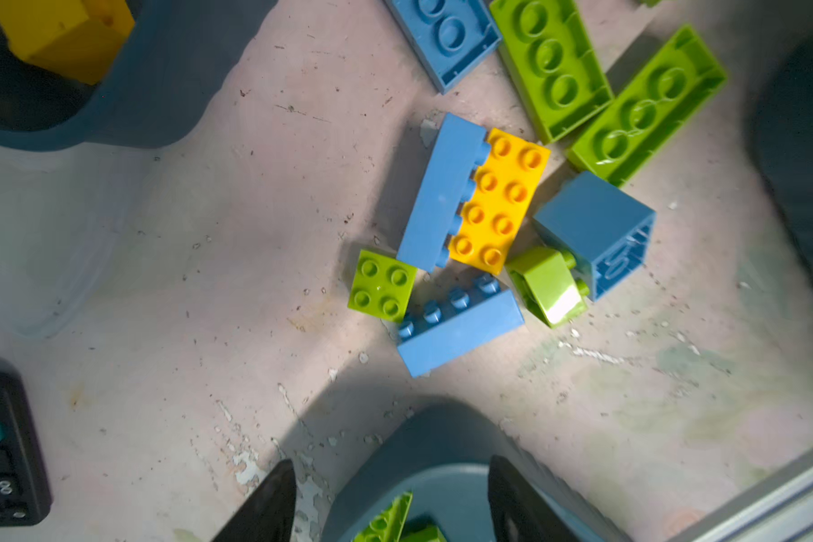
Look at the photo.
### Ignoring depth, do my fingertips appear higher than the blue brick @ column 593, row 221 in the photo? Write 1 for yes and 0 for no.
0

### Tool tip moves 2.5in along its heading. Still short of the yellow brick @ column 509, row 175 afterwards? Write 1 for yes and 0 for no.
1

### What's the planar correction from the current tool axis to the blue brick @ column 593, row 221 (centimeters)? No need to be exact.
10cm to the right / 5cm up

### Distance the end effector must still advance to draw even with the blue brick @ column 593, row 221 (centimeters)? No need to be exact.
~8cm

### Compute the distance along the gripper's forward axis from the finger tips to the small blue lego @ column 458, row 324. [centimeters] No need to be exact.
~7cm

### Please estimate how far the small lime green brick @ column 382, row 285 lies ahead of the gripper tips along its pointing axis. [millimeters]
~88mm

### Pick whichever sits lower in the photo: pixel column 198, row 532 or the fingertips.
pixel column 198, row 532

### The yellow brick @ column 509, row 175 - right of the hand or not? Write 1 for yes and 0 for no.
1

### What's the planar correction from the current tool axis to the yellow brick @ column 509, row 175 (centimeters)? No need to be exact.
6cm to the right / 7cm up

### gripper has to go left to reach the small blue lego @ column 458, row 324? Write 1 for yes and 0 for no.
0

